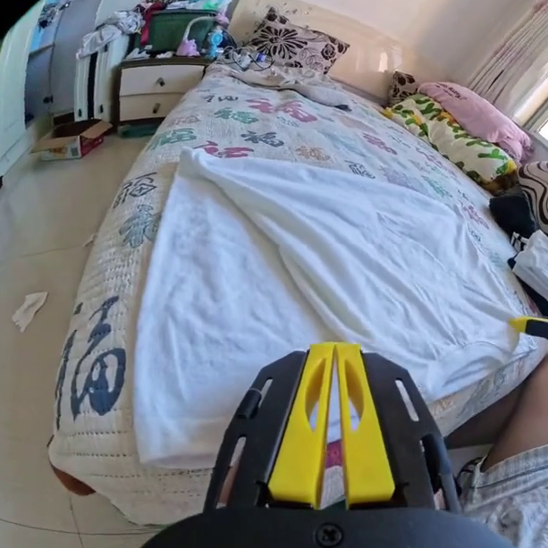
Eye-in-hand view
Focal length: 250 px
**Which lies at a shorter distance from the camera: pixel (386, 238) or pixel (147, 147)?**
Pixel (386, 238), it seems.

**What depth would a depth sensor at the camera report for pixel (164, 514)?**
It's roughly 103 mm from the lens.

**At what distance from the camera does pixel (232, 295) appear?**
215 mm or so.

**Could you figure out which of pixel (323, 243) and pixel (479, 136) is farther away?**
Probably pixel (479, 136).

